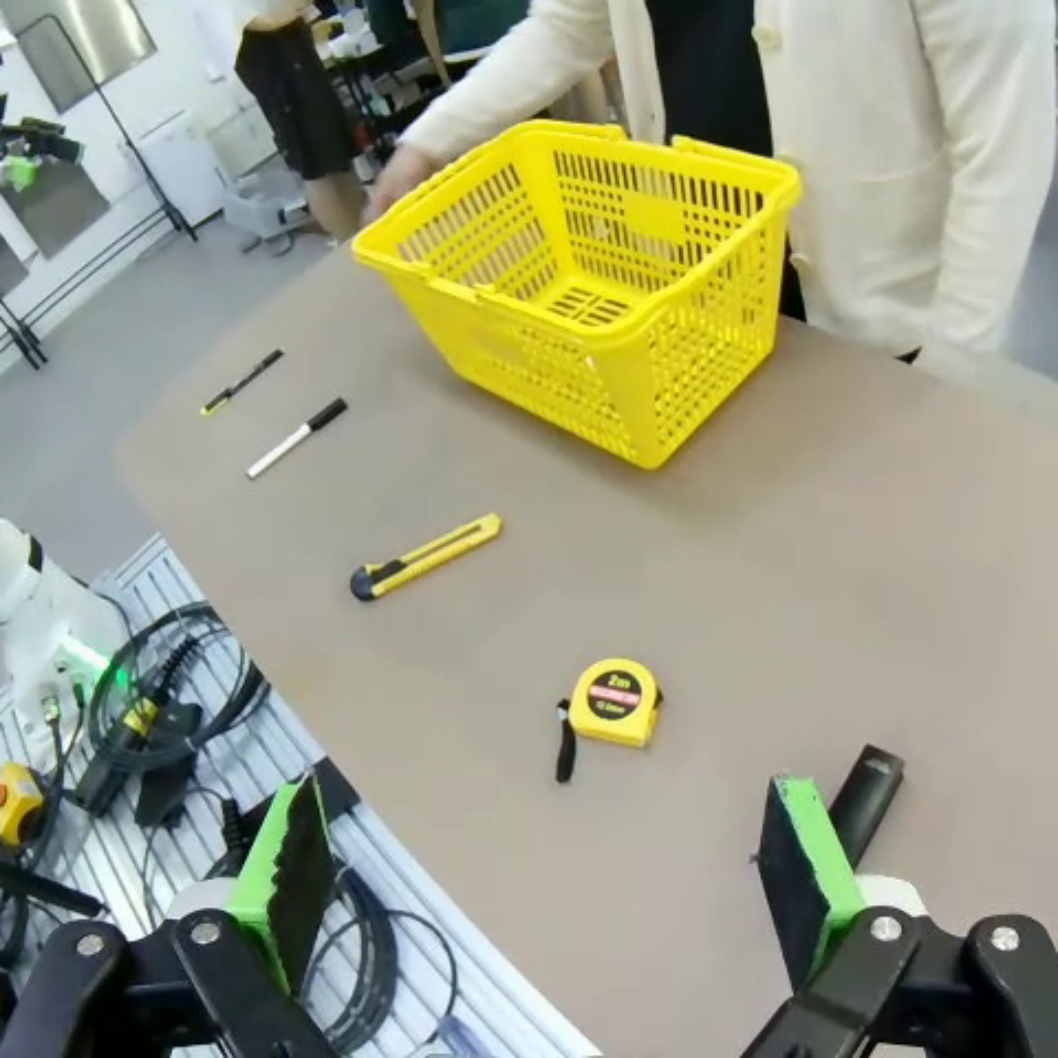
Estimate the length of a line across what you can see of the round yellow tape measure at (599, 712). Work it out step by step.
Actual span ~ 7.6 cm
Endpoints: (562, 730), (658, 686)
Span in the image = sqrt((658 - 562)**2 + (730 - 686)**2) = 106 px
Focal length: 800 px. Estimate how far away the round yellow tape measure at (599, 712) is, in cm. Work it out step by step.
Depth = focal length * actual span / span in the image = 800 * 7.6 / 106 = 57.4 cm
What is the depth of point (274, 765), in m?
0.794
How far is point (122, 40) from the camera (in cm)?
333.7
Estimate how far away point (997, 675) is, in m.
0.487
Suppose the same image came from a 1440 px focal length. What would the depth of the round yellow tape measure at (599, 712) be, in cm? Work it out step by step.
Depth = focal length * actual span / span in the image = 1440 * 7.6 / 106 = 103.2 cm
